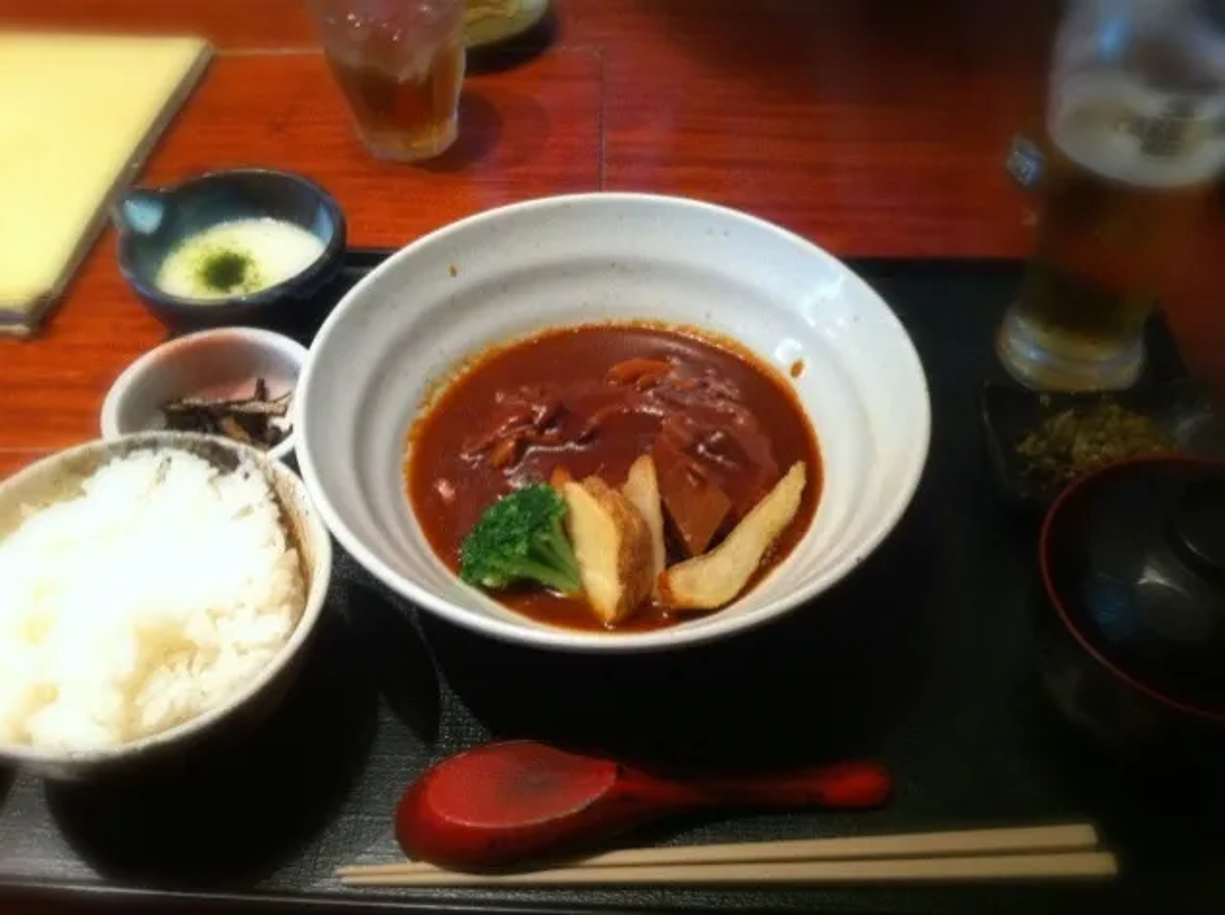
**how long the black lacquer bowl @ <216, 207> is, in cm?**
9.1 centimeters

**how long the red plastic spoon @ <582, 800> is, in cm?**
14.6 centimeters

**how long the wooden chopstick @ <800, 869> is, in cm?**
22.9 centimeters

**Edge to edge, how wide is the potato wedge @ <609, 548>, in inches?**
1.0 inches

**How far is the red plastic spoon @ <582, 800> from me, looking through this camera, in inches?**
20.5 inches

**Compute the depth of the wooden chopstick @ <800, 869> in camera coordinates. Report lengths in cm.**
52.1 centimeters

